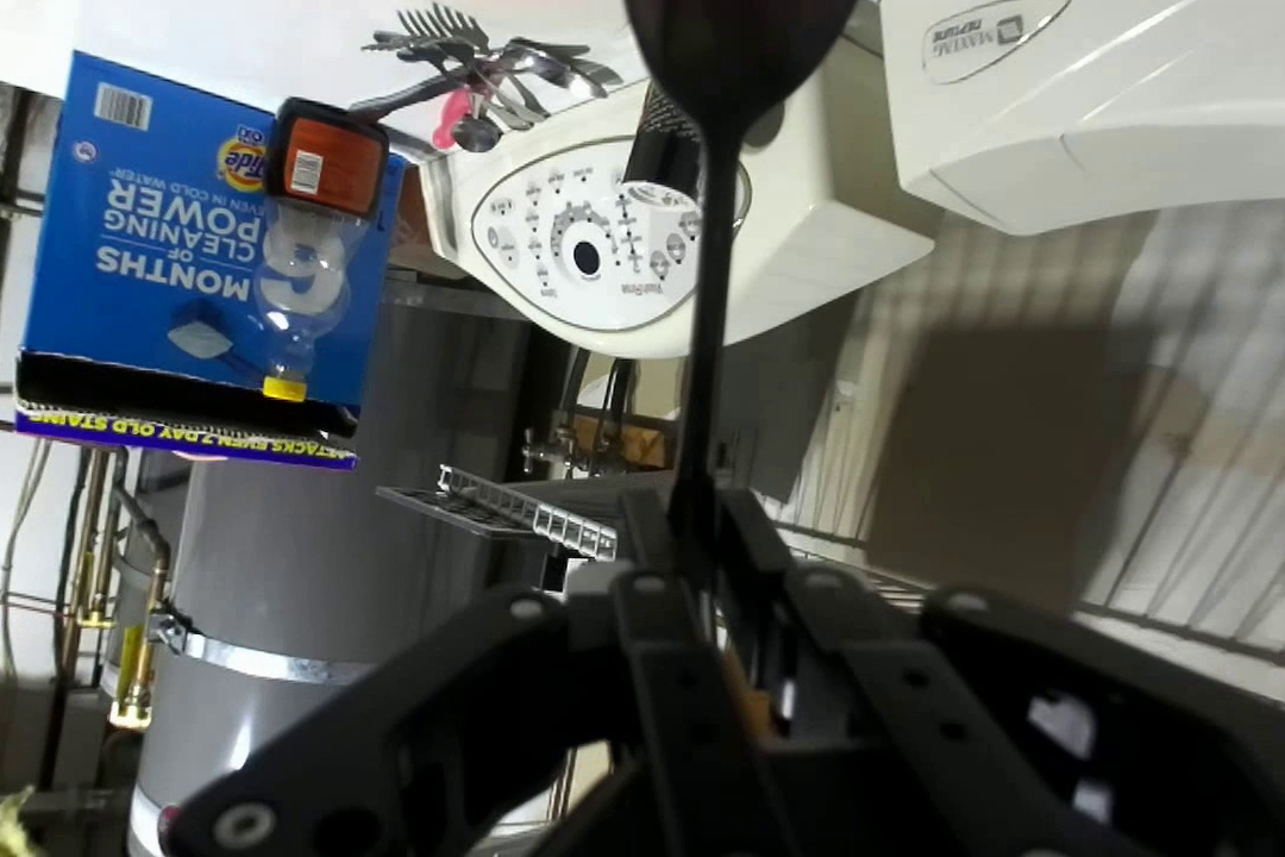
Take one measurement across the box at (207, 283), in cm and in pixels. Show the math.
True size: about 31.0 cm
Edge pixels: (180, 449), (238, 104)
Size in the image = sqrt((238 - 180)^2 + (449 - 104)^2) = 350 px
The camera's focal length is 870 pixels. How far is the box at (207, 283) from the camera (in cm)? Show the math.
Distance from the camera = focal length * true size / size in the image = 870 * 31.0 / 350 = 77.1 cm
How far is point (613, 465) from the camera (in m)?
1.131
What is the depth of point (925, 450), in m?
0.798
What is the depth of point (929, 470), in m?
0.795
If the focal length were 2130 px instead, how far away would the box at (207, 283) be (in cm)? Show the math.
Distance from the camera = focal length * true size / size in the image = 2130 * 31.0 / 350 = 188.7 cm
